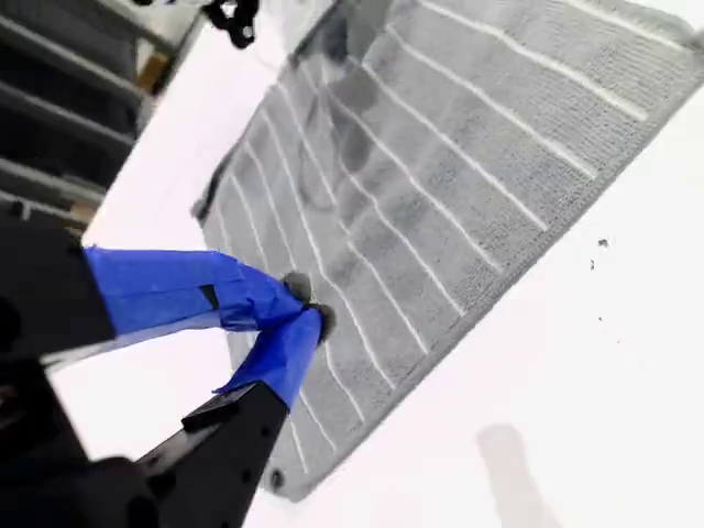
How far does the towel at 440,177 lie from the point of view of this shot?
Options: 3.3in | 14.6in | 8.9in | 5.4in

8.9in

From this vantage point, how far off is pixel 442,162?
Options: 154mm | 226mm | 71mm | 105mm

226mm

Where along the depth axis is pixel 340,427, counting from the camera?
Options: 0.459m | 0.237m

0.237m

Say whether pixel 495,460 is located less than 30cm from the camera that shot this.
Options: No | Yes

Yes

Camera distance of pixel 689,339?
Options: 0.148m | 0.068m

0.148m

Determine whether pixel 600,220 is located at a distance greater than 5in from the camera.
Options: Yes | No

Yes

